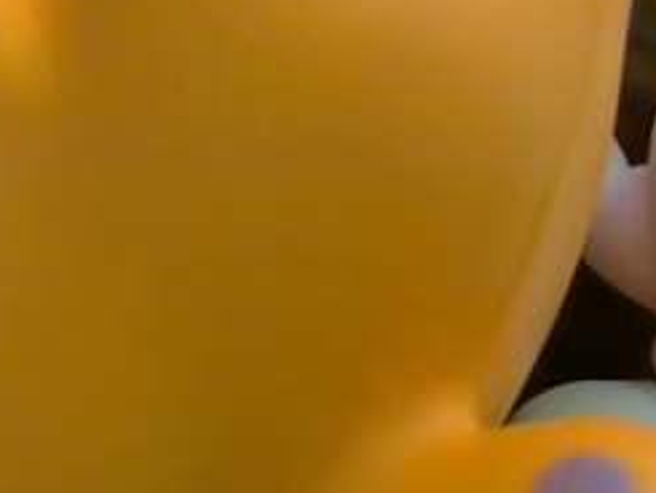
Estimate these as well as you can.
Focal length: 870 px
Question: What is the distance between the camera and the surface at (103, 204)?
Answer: around 7 centimetres

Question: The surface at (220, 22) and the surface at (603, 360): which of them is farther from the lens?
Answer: the surface at (603, 360)

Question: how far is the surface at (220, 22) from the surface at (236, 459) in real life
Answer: around 4 centimetres

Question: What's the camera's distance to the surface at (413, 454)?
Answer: around 7 centimetres

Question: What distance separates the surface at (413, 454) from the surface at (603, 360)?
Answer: around 8 centimetres

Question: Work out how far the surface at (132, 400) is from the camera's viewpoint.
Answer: around 7 centimetres

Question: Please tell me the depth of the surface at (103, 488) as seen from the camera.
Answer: around 8 centimetres

